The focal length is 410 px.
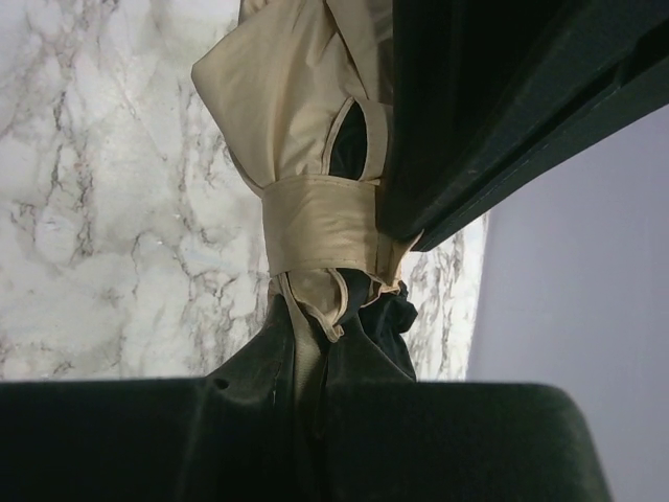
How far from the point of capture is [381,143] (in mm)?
126

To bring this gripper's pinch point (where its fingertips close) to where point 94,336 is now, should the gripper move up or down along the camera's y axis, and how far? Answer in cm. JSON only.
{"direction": "down", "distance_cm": 4.6}

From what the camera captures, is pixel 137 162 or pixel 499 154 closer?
pixel 499 154

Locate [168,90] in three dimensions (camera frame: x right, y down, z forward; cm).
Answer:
(-15.0, -14.5, 36.2)

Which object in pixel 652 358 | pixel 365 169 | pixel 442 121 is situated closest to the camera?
pixel 442 121

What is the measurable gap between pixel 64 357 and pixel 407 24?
1.087 ft

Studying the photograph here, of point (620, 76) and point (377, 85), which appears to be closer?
point (620, 76)

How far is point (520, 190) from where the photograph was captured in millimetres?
729

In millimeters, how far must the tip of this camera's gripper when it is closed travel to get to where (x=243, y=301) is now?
277

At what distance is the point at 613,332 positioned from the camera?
56.9cm

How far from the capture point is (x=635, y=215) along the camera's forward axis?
1.924ft

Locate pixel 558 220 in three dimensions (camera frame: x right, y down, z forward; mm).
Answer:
(362, -54, 666)

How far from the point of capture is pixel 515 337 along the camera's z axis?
0.665 meters

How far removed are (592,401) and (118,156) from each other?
0.649 m

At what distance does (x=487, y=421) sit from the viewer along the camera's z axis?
31 millimetres

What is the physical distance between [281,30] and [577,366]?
63.4 centimetres

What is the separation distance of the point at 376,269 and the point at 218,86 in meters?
0.073

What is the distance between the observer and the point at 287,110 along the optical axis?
12.4 cm

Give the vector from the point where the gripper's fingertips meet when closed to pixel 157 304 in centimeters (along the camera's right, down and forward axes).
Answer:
(-15.0, 2.5, 20.5)

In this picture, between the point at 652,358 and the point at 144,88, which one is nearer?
the point at 144,88

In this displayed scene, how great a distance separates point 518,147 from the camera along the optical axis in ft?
0.304

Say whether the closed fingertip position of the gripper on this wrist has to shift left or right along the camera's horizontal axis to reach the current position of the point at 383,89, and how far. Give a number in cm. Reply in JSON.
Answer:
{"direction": "right", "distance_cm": 2.0}

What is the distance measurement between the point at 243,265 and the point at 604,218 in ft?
1.785

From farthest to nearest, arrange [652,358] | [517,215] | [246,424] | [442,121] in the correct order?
1. [517,215]
2. [652,358]
3. [442,121]
4. [246,424]

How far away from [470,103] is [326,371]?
6.9 cm

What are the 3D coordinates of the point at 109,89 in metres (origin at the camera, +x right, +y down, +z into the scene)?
(-0.185, -0.133, 0.330)

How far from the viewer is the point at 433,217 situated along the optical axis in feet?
0.367
